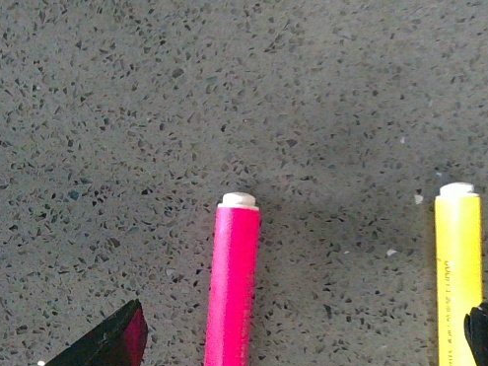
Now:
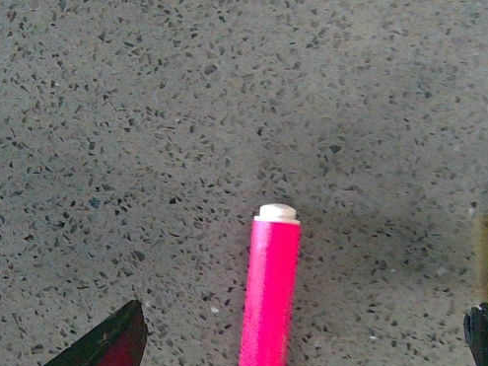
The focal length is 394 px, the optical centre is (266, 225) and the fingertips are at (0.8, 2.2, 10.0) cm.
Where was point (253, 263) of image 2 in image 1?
[217, 247]
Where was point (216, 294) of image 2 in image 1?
[186, 276]
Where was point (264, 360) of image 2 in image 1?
[228, 339]
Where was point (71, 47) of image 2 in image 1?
[50, 54]
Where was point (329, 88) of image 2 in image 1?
[286, 88]
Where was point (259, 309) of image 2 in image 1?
[224, 290]
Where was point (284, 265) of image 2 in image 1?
[245, 248]
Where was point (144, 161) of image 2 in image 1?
[118, 156]
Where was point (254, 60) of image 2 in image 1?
[217, 64]
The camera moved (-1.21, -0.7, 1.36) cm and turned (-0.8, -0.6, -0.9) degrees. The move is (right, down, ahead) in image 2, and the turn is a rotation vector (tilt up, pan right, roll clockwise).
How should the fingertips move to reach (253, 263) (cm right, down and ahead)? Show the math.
Match in image 1: (217, 247)
Lens distortion: small
With the camera's turn undone = (217, 247) rotated by (0.8, 0.6, 0.9) degrees = (221, 241)
Parallax in x = 221 − 253 = -32 px
Pixels from centre = 221 − 266 = -45 px
Depth = (focal length × move right − pixels from centre × move ahead) ÷ parallax = (394 × (-1.21) − (-45) × 1.36) ÷ (-32) = (-476.74 − (-61.2)) ÷ (-32) = -415.54 ÷ (-32) = 13.0 cm
Right of the camera = (x − centre x) × depth ÷ focal length = (253 − 266) × 13.0 ÷ 394 = -0.4 cm
Down from the camera = (y − centre y) × depth ÷ focal length = (263 − 225) × 13.0 ÷ 394 = 1.3 cm
Offset = (right, down, depth) − fingertips = (-0.4, 1.3, 13.0) − (0.8, 2.2, 10.0) = (-1.2, -0.9, 3.0) cm
Is that point where the fingertips would close? no
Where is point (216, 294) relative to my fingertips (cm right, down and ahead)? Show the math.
Match in image 1: (186, 276)
Lens distortion: small
With the camera's turn undone = (186, 276) rotated by (0.8, 0.6, 0.9) degrees = (190, 269)
Parallax in x = 190 − 216 = -26 px
Pixels from centre = 190 − 266 = -76 px
Depth = (focal length × move right − pixels from centre × move ahead) ÷ parallax = (394 × (-1.21) − (-76) × 1.36) ÷ (-26) = (-476.74 − (-103.36)) ÷ (-26) = -373.38 ÷ (-26) = 14.4 cm
Right of the camera = (x − centre x) × depth ÷ focal length = (216 − 266) × 14.4 ÷ 394 = -1.8 cm
Down from the camera = (y − centre y) × depth ÷ focal length = (294 − 225) × 14.4 ÷ 394 = 2.5 cm
Offset = (right, down, depth) − fingertips = (-1.8, 2.5, 14.4) − (0.8, 2.2, 10.0) = (-2.6, 0.3, 4.4) cm
Is that point where the fingertips would close? no
